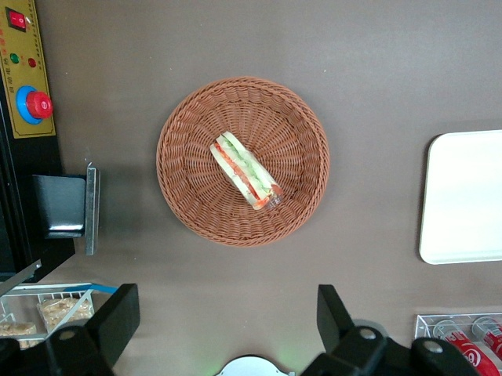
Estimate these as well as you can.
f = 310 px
How far are you from the sandwich at pixel 245,171? Measure from the fingertips. In centimeters, please. Leave out the unit. 33.3
Fingertips to the basket at pixel 189,118: how far, in centimeters? Leave out the unit. 40.7
